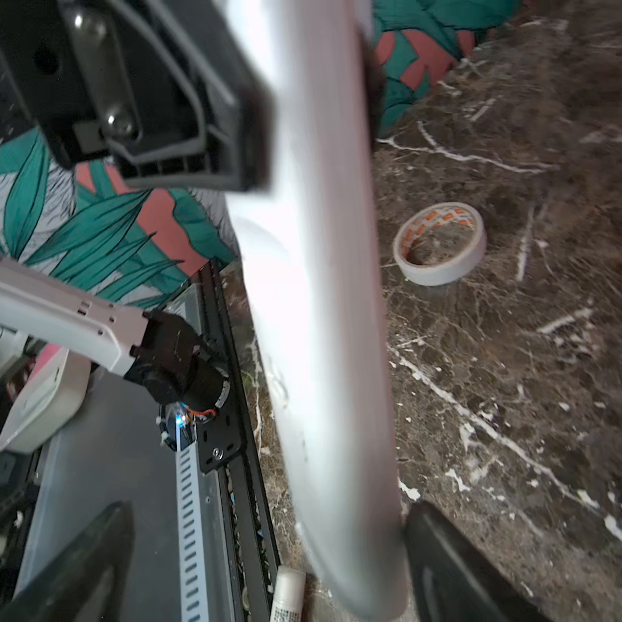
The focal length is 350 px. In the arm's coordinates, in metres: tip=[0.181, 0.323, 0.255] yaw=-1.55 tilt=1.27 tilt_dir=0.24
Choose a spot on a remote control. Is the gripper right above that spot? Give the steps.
Remote control: at (323, 322)
Spot straight below the gripper: (298, 537)
Error right in the picture ≈ 0.040 m
Error up in the picture ≈ 0.018 m
Picture right, in the arm's axes = (cos(yaw), sin(yaw)) = (cos(-1.55), sin(-1.55)) = (0.021, -1.000)
Picture up, in the arm's axes = (-sin(yaw), cos(yaw)) = (1.000, 0.021)
Move = error right · picture right + error up · picture up = 0.040 · (0.021, -1.000) + 0.018 · (1.000, 0.021) = (0.019, -0.040) m
New position = tip + move = (0.181, 0.323) + (0.019, -0.040) = (0.200, 0.283) m
Distance to move = √(0.019² + (-0.040)²) = 0.044 m
Lined up (within 0.02 m)? 0.044 ≥ 0.02, so no
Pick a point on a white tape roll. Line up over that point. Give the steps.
White tape roll: at (440, 242)
Spot straight below the gripper: (298, 537)
Error right in the picture ≈ 0.091 m
Error up in the picture ≈ 0.308 m
Picture right, in the arm's axes = (cos(yaw), sin(yaw)) = (cos(-1.55), sin(-1.55)) = (0.021, -1.000)
Picture up, in the arm's axes = (-sin(yaw), cos(yaw)) = (1.000, 0.021)
Move = error right · picture right + error up · picture up = 0.091 · (0.021, -1.000) + 0.308 · (1.000, 0.021) = (0.310, -0.085) m
New position = tip + move = (0.181, 0.323) + (0.310, -0.085) = (0.491, 0.238) m
Distance to move = √(0.310² + (-0.085)²) = 0.321 m
Lined up already (within 0.02 m)? 0.321 ≥ 0.02, so no
